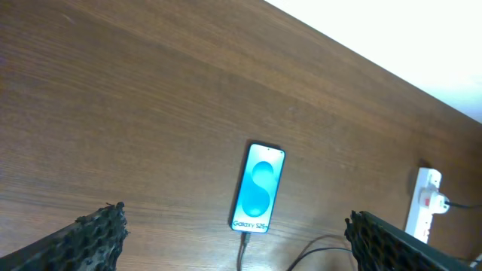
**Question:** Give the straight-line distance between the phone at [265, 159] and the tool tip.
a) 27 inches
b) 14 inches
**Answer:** b

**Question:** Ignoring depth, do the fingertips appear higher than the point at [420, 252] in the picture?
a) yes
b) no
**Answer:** a

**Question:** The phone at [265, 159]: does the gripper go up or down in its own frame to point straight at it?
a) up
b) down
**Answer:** b

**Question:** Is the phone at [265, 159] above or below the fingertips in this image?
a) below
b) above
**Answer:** b

